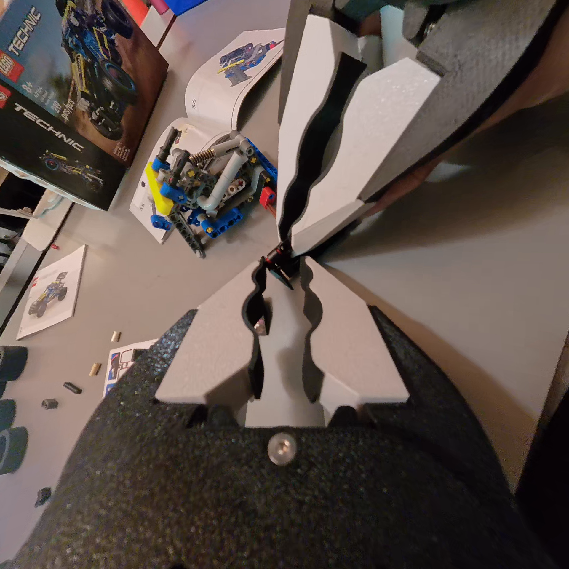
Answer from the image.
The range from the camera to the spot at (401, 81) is 73 mm.
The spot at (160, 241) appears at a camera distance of 247 mm.
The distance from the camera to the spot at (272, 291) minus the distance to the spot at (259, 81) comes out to -83 mm.
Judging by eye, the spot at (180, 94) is 329 mm from the camera.
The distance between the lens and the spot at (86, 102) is 287 mm.
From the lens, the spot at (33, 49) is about 246 mm away.
